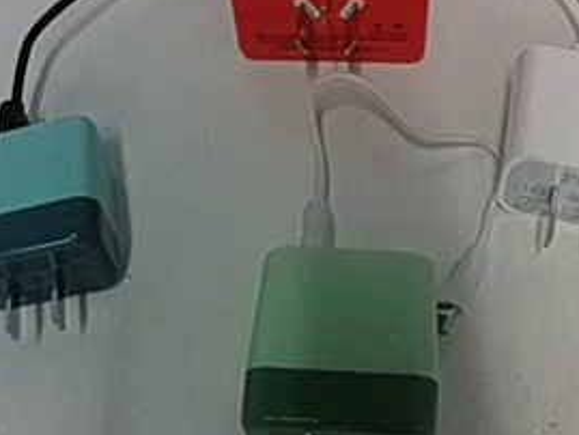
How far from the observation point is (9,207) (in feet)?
0.597

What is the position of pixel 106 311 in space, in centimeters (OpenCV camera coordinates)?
(-4.9, 2.5, 19.3)

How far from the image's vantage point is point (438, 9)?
0.251 m

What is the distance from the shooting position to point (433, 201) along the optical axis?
0.205m

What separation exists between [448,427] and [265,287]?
0.181 ft

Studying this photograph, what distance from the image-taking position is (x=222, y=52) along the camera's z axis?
0.803ft

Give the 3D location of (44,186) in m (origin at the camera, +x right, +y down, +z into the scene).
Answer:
(-0.064, -0.009, 0.185)

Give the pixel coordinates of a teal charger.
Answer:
(37, 212)

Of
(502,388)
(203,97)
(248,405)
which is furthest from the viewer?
(203,97)

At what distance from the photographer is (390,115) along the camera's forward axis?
224 mm

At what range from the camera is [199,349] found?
185 mm

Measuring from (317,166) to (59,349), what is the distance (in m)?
0.089

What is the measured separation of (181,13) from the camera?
0.258 metres

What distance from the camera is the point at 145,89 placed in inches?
9.37

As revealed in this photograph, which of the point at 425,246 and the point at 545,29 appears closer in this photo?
the point at 425,246

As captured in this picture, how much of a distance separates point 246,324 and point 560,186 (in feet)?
0.295

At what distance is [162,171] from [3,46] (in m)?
0.094

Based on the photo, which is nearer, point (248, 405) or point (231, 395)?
point (248, 405)
